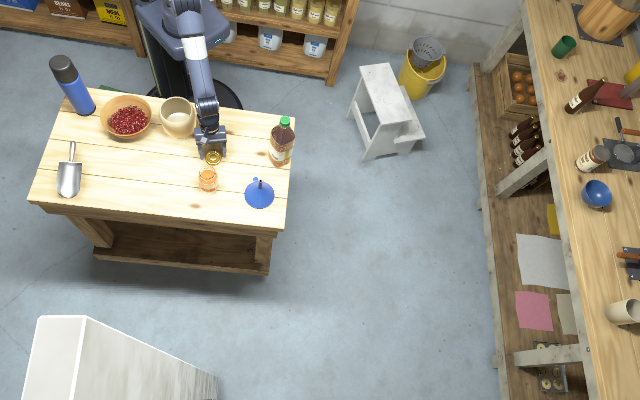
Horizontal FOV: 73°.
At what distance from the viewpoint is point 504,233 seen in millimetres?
2517

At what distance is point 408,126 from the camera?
2674 millimetres

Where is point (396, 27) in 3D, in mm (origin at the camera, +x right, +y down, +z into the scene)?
(531, -1198, 3006)

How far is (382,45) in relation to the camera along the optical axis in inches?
124.68

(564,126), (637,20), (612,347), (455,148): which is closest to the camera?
(612,347)

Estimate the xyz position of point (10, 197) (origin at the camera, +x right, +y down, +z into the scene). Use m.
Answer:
(-1.687, -0.014, 2.359)

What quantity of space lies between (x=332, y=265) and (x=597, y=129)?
1.507 metres

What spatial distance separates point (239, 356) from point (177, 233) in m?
0.708

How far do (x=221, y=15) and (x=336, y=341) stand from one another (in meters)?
1.704

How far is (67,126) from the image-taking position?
1.632 metres

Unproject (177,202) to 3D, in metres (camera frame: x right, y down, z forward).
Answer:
(-0.522, 0.009, 1.584)

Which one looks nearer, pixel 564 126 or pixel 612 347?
pixel 612 347

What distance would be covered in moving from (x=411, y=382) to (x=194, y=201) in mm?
1539

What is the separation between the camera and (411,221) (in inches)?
106.20

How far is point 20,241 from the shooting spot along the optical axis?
2277 millimetres

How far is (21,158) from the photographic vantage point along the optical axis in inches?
96.63

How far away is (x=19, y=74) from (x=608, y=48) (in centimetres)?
340.6

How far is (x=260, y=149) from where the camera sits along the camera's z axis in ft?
5.665

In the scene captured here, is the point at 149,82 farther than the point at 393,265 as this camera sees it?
Yes

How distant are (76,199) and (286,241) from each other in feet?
3.983

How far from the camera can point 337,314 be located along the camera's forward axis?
239.5cm

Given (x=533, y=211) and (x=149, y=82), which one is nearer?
(x=533, y=211)

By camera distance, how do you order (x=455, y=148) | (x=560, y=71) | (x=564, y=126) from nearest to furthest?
(x=564, y=126) < (x=560, y=71) < (x=455, y=148)
